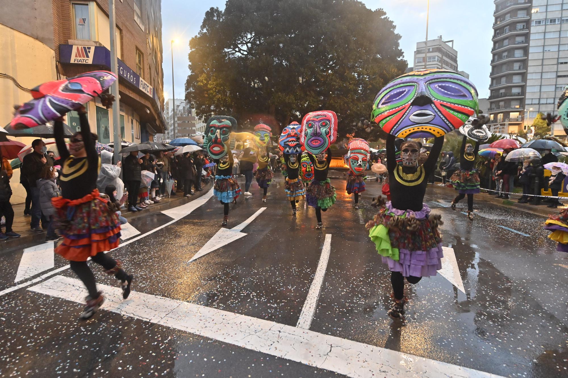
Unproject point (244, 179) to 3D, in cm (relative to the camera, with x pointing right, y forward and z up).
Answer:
(-258, 2147, 66)

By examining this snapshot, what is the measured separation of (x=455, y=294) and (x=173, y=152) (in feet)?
38.4

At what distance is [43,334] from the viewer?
123 inches

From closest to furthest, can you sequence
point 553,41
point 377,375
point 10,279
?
point 377,375 → point 10,279 → point 553,41

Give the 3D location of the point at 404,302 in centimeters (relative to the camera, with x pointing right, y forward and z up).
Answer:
(131, 353, -123)

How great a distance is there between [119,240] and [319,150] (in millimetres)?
4599

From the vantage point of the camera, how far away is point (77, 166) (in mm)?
3398

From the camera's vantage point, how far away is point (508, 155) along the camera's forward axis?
35.0 feet

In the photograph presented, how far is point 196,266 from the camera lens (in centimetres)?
499

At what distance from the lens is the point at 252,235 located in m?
6.92

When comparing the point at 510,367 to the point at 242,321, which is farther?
the point at 242,321

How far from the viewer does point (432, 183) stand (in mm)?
19391

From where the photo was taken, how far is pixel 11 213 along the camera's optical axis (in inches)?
251

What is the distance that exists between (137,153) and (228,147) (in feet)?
12.4

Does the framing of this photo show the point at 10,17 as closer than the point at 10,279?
No

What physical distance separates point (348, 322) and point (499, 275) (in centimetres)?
279

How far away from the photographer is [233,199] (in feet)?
25.5

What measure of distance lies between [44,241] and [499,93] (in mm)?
77224

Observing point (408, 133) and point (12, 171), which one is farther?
point (12, 171)

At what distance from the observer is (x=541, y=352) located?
2.90 m

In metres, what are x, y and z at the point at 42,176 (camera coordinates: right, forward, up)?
(-4.73, 6.37, 0.24)

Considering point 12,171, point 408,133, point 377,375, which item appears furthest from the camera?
point 12,171

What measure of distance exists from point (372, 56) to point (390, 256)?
2539 cm
